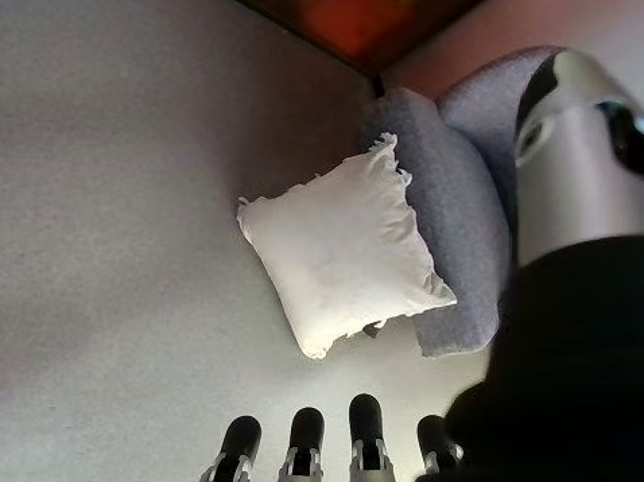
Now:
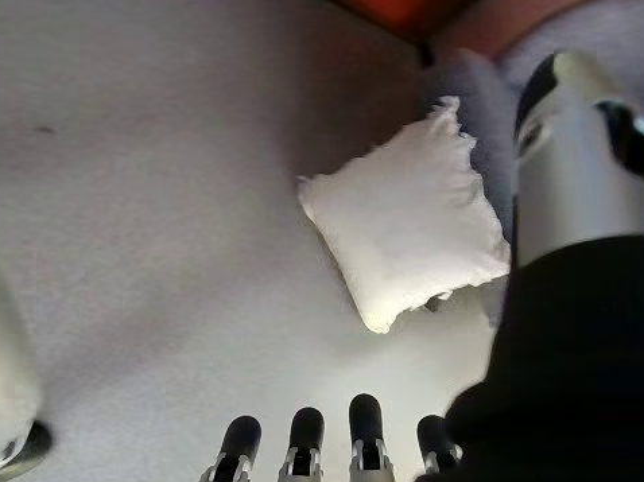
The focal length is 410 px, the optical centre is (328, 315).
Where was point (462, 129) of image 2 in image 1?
[399, 166]
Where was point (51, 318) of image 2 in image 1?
out of view
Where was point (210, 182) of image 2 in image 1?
[140, 200]
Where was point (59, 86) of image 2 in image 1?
out of view
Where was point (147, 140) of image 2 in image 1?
[69, 153]
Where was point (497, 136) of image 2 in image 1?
[432, 175]
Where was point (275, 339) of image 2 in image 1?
[203, 367]
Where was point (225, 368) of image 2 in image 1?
[143, 397]
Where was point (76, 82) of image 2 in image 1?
out of view
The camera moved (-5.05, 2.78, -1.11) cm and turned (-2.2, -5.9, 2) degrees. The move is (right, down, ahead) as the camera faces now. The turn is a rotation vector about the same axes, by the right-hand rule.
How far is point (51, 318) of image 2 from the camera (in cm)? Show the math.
In image 1: out of view, so can't triangulate
Depth ≈ 59.5 cm
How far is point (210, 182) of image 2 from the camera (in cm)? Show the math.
In image 1: (140, 200)
Lens distortion: small
With the camera's turn undone = (140, 200) rotated by (2.2, 5.9, -2) degrees = (183, 194)
Shift in x = 183 − 210 = -27 px
Pixels from centre = 183 − 328 = -145 px
Depth = (focal length × move right − pixels from centre × move ahead) / shift = (410 × (-5.05) − (-145) × (-1.11)) / (-27) = (-2070.5 − 160.95) / (-27) = -2231.45 / (-27) = 82.6 cm
